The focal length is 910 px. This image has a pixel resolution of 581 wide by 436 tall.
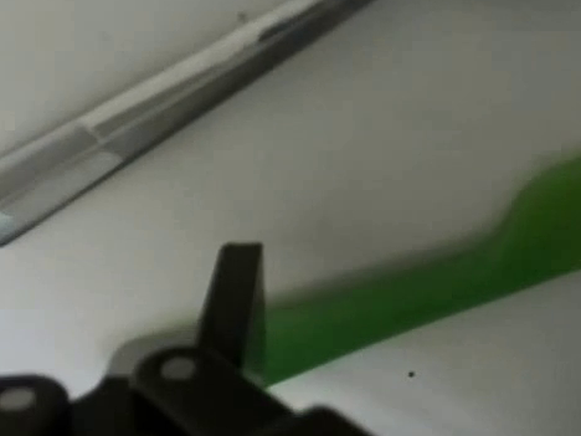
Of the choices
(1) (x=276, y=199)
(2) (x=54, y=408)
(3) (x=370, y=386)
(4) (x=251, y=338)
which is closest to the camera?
(2) (x=54, y=408)

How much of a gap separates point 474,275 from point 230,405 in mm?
69

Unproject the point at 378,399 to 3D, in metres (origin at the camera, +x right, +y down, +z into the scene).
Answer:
(0.020, 0.040, 0.203)

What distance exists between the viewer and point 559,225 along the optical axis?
15.2 cm

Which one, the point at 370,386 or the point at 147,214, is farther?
the point at 370,386

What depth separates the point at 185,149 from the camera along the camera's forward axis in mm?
156

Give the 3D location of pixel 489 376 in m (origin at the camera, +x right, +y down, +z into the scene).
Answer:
(0.042, 0.033, 0.191)

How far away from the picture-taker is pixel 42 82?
0.15 m

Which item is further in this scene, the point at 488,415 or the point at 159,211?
the point at 488,415

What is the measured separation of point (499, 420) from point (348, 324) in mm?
50

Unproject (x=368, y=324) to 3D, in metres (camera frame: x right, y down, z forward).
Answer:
(0.015, 0.020, 0.176)

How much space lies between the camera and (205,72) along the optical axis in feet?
0.47

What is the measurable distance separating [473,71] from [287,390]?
9.8 centimetres

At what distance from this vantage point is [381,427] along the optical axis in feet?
0.69

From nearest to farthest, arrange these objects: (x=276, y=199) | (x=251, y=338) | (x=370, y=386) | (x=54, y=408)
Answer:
(x=54, y=408), (x=251, y=338), (x=276, y=199), (x=370, y=386)

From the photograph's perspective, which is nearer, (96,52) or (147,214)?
(96,52)

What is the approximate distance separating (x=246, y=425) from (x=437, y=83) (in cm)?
6.2

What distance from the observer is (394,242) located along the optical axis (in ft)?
0.54

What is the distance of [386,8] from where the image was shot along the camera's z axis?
0.423 ft

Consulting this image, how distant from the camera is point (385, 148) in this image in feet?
0.49

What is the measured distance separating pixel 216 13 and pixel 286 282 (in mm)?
61

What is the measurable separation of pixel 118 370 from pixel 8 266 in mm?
36

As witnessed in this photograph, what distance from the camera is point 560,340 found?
17.9 centimetres
